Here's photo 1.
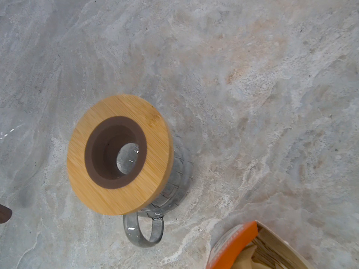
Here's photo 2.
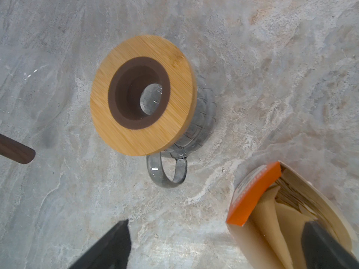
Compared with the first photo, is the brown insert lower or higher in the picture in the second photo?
Higher

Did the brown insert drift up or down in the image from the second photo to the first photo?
Down

